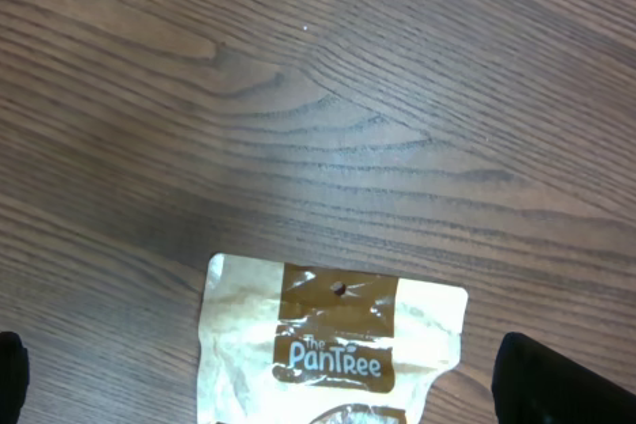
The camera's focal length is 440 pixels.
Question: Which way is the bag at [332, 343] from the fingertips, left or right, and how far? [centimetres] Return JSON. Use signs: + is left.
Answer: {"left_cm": -4.9}

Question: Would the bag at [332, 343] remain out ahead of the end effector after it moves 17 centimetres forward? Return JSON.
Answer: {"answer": false}

